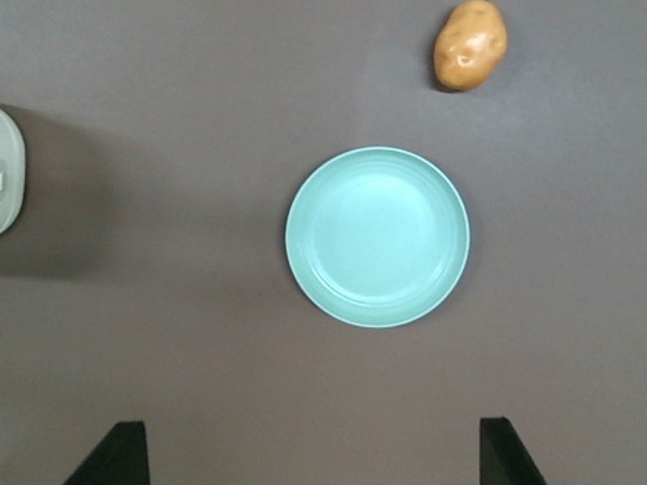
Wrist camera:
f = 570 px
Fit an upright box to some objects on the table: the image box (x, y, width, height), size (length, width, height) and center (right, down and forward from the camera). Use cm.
turquoise plate: [285, 148, 185, 179]; [19.3, 19.1, 2.1]; [5.9, -0.5, 62.0] cm

